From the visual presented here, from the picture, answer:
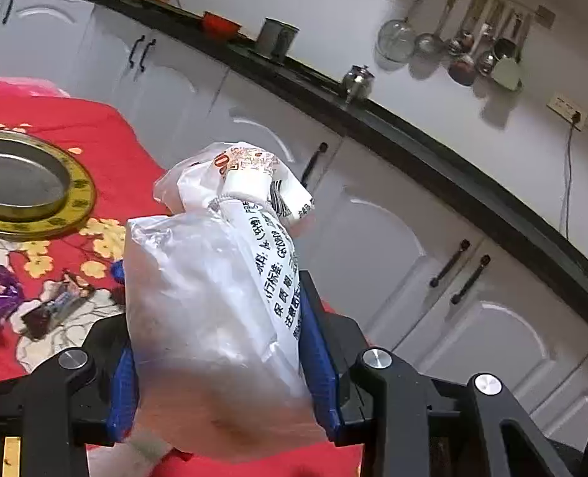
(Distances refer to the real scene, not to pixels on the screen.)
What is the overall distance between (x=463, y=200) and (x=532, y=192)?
2.042ft

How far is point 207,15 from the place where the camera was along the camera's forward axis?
3.529ft

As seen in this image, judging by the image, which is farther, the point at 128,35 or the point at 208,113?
the point at 128,35

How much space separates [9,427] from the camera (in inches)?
2.16

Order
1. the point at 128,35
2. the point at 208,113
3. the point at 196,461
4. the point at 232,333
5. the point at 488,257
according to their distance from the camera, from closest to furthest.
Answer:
the point at 232,333, the point at 196,461, the point at 488,257, the point at 208,113, the point at 128,35

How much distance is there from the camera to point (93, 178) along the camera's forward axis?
1.298 ft

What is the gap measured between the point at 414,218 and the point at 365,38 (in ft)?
2.850

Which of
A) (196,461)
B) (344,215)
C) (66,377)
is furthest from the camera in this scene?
(344,215)

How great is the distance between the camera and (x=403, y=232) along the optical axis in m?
0.837

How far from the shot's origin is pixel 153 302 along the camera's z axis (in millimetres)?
84

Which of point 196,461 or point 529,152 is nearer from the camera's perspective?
point 196,461

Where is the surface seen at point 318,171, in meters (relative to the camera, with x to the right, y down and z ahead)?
(0.061, -0.159, 0.912)

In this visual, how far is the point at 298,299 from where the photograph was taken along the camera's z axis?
0.343 ft

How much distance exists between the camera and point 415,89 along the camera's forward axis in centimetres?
128.1

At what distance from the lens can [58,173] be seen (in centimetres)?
35.8

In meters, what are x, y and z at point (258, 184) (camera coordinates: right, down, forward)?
(-0.012, -0.017, 0.124)

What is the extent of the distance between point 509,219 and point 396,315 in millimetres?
340

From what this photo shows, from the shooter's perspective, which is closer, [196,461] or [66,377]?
[66,377]

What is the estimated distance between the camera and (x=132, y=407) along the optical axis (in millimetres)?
74

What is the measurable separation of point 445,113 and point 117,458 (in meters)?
1.371

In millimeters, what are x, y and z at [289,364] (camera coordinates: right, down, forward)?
(0, 31, 90)

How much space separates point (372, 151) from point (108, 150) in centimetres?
57.5

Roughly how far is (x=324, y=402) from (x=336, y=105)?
0.872 metres
